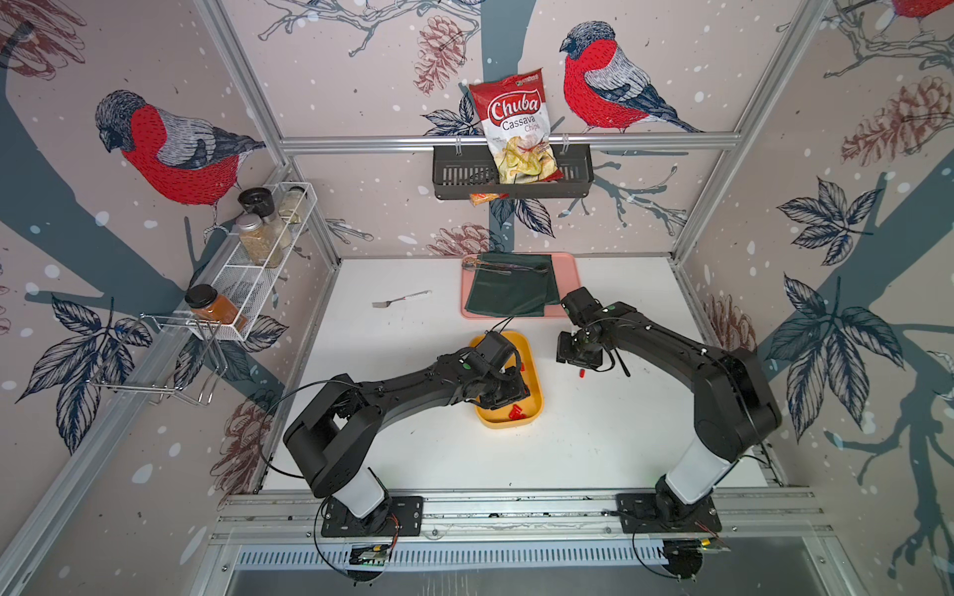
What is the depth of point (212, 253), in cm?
74.0
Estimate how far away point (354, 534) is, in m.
0.725
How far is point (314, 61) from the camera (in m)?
0.817
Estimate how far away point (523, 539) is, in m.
0.726
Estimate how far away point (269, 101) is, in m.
0.883
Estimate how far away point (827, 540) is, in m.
0.726
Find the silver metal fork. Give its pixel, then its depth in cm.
(385, 304), 110.3 cm
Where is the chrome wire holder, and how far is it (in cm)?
(183, 361), 68.6 cm
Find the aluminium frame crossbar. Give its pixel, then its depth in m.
(289, 143), 0.943 m
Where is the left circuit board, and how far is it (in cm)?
(364, 555), 71.6 cm
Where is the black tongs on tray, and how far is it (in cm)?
(470, 261), 121.3 cm
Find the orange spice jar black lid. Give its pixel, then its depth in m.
(204, 300), 0.596 m
